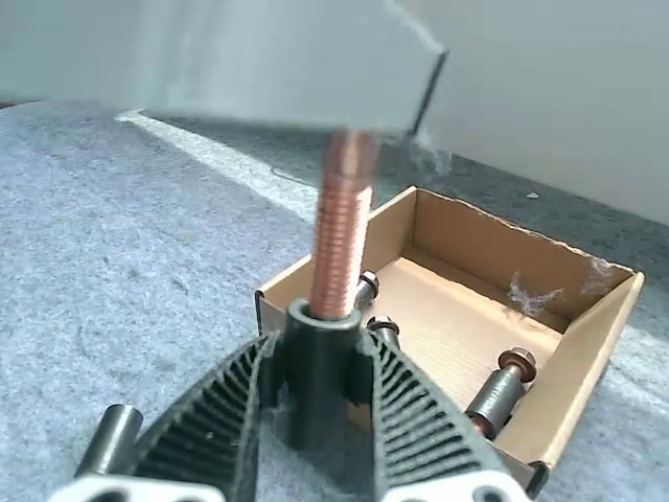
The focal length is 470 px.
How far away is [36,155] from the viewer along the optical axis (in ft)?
1.499

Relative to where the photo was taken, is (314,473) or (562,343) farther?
(562,343)

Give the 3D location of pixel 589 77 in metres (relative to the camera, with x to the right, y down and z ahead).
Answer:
(0.202, -0.145, 0.394)

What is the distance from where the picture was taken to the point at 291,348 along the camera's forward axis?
0.106m

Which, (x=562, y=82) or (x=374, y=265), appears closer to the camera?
(x=374, y=265)

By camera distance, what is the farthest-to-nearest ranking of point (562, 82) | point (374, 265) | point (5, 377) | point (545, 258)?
point (562, 82) > point (374, 265) > point (545, 258) > point (5, 377)

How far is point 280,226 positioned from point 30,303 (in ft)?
0.570

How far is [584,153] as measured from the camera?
422 millimetres

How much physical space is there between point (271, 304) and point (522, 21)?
340 millimetres

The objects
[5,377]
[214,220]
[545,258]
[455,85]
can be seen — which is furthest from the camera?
[455,85]

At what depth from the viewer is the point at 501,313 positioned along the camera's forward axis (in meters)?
0.302

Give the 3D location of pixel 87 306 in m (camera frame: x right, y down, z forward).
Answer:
(-0.160, 0.034, 0.293)

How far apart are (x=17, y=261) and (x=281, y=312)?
0.716 ft

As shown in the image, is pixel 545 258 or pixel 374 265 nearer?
pixel 545 258

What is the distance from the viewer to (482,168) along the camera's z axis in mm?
475

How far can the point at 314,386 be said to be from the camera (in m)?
0.108

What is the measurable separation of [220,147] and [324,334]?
16.80 inches

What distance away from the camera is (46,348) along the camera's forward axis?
265 mm

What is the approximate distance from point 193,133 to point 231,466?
490 millimetres

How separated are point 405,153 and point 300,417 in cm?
41.8

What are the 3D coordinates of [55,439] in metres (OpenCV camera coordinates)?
(-0.136, 0.088, 0.221)

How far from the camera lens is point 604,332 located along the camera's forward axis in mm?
226

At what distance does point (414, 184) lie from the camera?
44.3 centimetres
